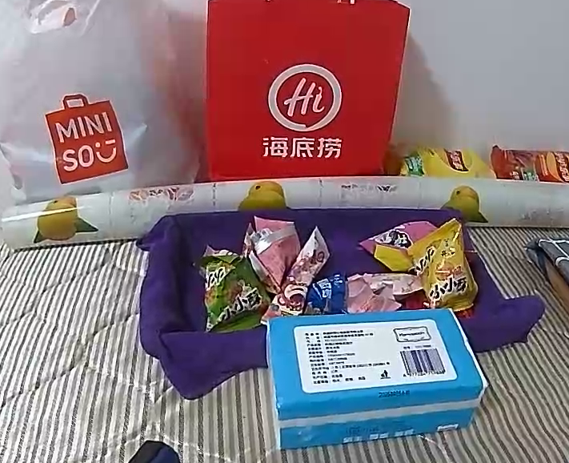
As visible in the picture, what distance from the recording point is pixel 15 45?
46.3 cm

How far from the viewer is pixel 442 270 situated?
42.4cm

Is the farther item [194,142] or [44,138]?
[194,142]

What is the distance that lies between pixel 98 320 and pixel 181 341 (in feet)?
0.43

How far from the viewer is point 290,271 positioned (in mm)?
479

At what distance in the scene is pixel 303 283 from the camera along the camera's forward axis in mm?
472

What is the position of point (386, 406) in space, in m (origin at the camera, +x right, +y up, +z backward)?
(0.070, -0.123, -0.327)

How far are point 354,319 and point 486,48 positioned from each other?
20.17 inches

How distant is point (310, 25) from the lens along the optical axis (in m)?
0.52

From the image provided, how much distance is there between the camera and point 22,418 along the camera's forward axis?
360 millimetres

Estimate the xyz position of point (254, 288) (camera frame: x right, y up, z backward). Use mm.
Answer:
(-28, -51, -447)

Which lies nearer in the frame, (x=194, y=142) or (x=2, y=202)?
(x=194, y=142)

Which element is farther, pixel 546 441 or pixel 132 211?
pixel 132 211

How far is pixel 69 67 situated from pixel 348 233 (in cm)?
37.6

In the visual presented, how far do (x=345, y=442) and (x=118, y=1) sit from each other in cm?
46.8

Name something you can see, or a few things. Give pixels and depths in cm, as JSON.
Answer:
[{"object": "blue tissue pack", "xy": [377, 378], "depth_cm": 33.0}, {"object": "printed paper roll", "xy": [321, 197], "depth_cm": 57.4}, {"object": "red paper bag", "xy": [305, 82], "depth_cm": 55.1}, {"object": "white plastic bag", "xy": [81, 98], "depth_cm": 50.4}, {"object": "snacks", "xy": [335, 285], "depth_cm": 46.1}, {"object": "purple cloth tray", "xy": [193, 346], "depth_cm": 39.0}]

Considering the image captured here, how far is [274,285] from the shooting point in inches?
18.05

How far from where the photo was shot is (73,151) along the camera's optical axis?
542mm
